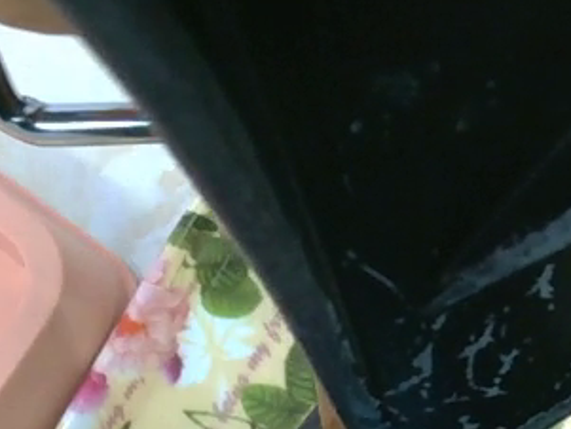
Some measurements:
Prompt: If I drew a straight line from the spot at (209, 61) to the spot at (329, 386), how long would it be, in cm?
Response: Roughly 3.4 cm.

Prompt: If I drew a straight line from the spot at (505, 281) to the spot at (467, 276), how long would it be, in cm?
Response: Roughly 0.4 cm.

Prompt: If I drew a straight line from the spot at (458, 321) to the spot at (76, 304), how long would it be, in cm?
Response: Roughly 13.9 cm.

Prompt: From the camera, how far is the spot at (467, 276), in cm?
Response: Roughly 5.8 cm.

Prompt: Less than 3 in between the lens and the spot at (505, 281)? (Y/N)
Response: Y.

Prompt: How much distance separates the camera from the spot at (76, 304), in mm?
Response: Roughly 188 mm.

